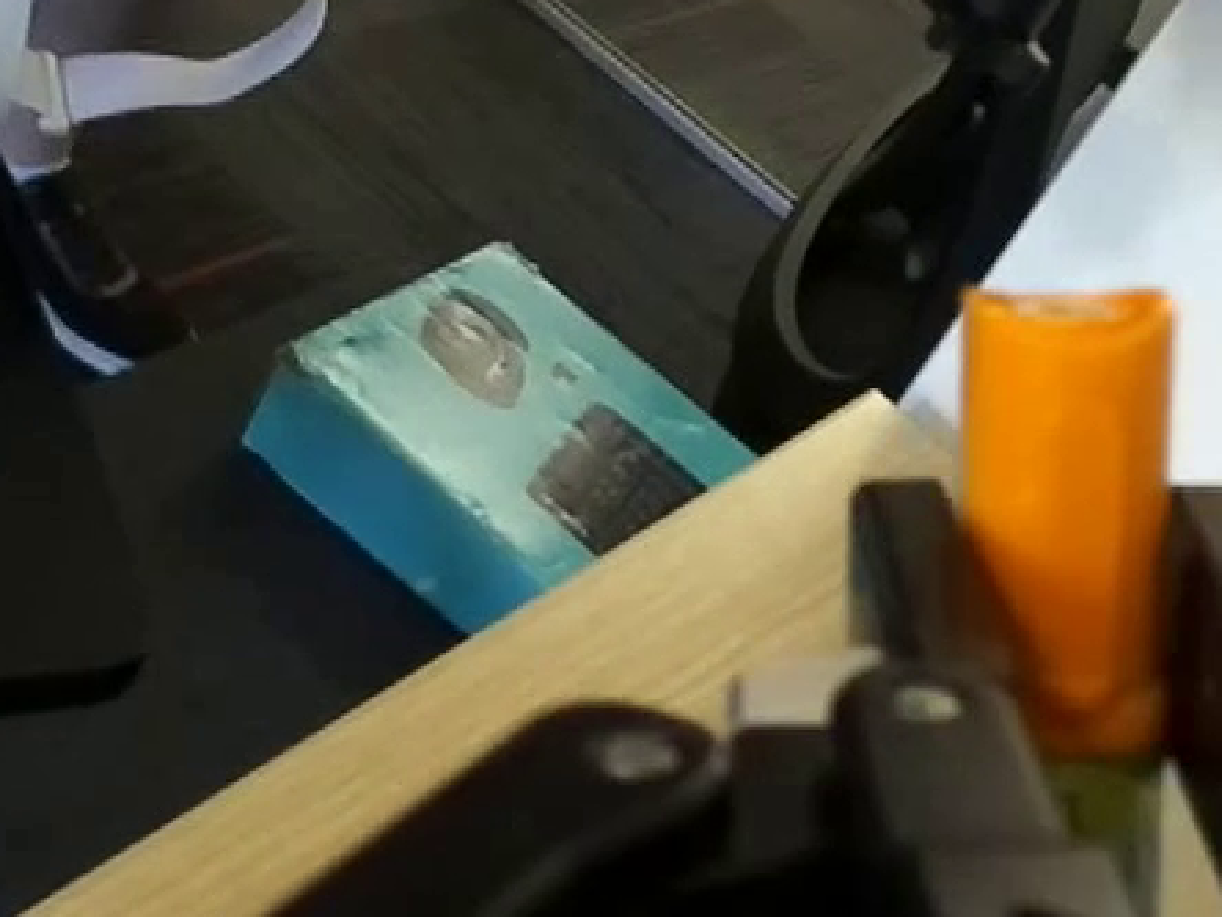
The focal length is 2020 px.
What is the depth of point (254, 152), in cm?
203.0
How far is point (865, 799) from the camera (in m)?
0.117
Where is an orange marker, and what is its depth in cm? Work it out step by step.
Location: (1072, 356)
Opposite edges: (1058, 758), (1067, 296)
Size in pixels = √((1067 - 1058)² + (758 - 296)²) = 462 px
Actual size ≈ 3.7 cm
Depth = focal length · actual size / size in pixels = 2020 · 3.7 / 462 = 16.2 cm
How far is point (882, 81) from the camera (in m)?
2.734
